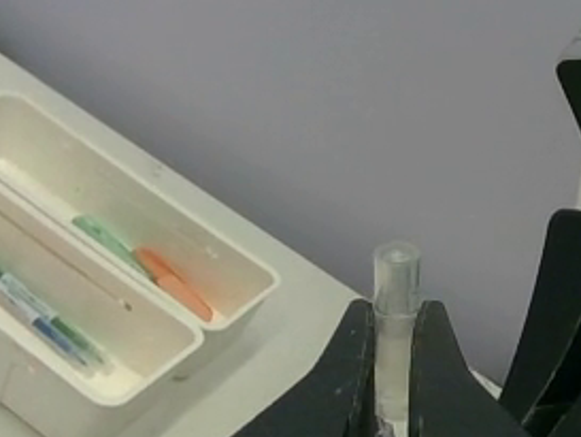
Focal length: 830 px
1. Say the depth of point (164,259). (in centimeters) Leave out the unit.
67.5
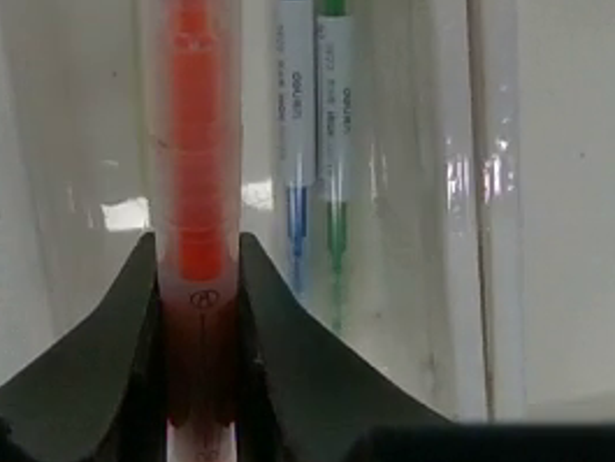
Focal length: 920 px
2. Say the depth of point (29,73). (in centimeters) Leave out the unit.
22.7
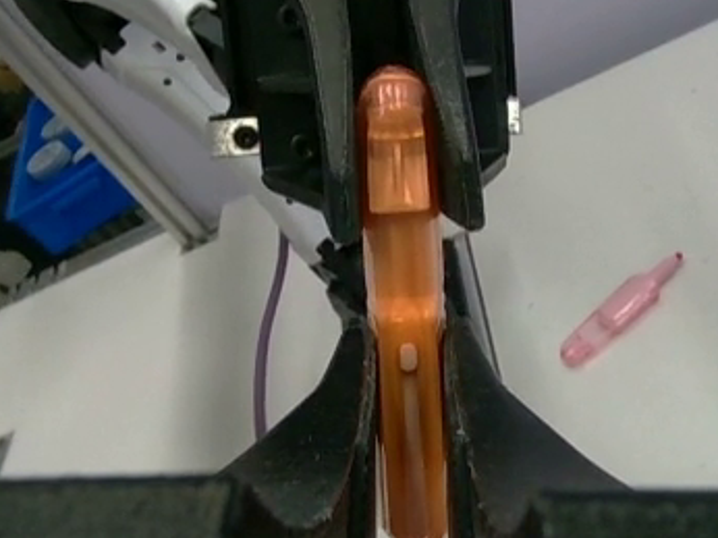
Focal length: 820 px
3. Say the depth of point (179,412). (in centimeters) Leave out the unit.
75.8
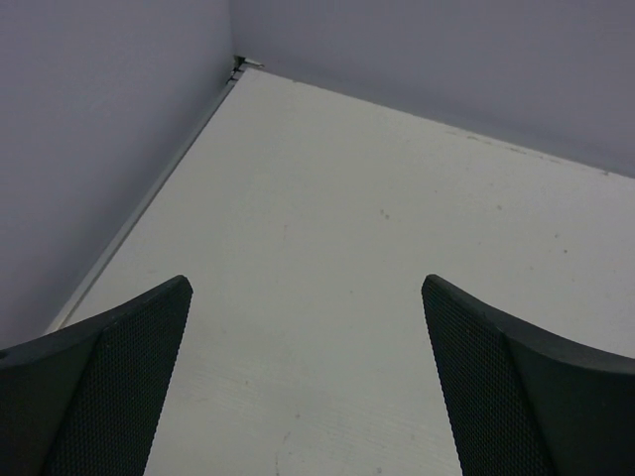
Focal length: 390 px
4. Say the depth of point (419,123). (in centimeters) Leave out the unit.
66.8
